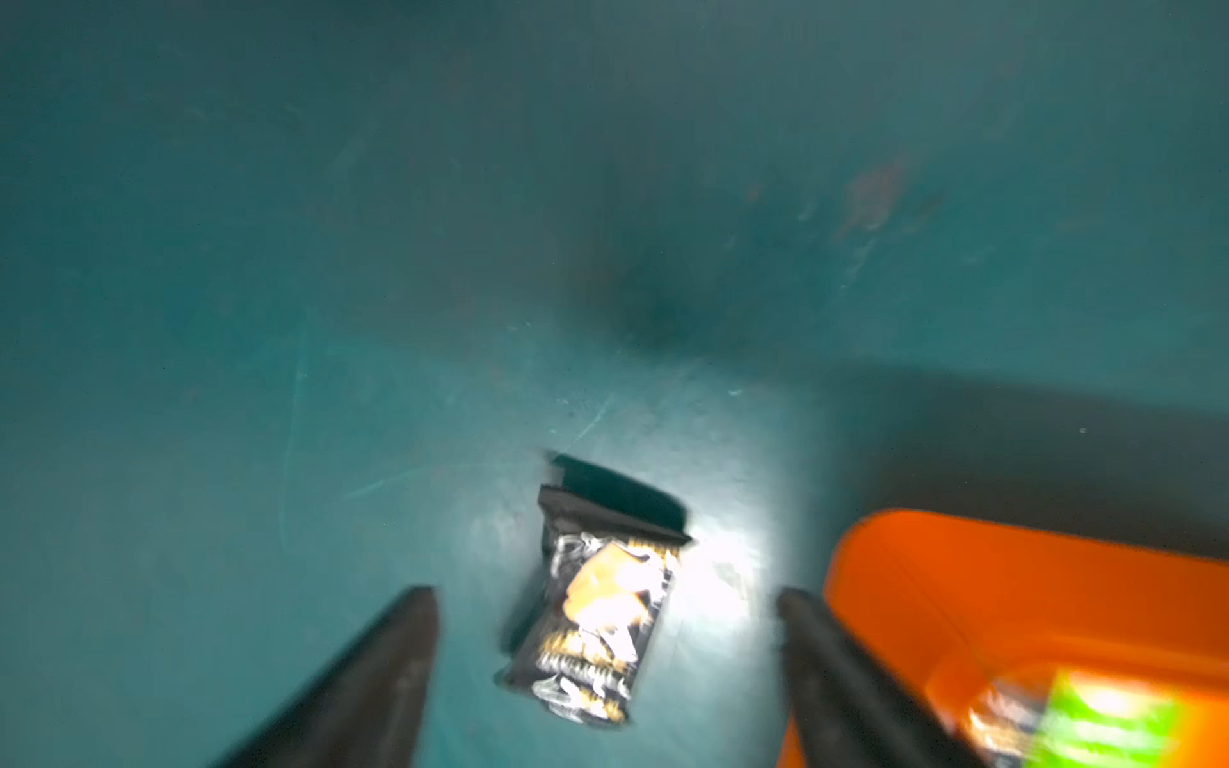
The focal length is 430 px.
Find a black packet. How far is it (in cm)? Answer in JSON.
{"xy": [612, 555], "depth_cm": 13.7}
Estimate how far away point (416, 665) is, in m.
0.083
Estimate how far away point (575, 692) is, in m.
0.143
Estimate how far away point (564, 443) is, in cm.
14.8
